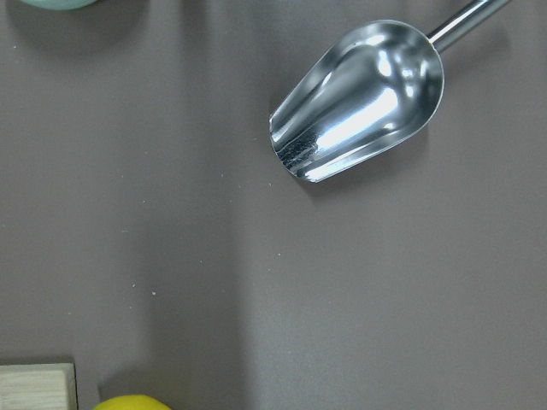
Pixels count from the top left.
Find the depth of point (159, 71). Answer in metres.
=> 0.359
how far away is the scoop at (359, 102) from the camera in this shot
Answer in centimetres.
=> 32.4
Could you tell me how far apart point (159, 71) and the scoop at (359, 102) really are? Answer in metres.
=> 0.181
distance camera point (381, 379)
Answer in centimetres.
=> 34.7
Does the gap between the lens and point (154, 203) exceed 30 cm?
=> Yep
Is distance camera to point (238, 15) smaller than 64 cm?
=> Yep
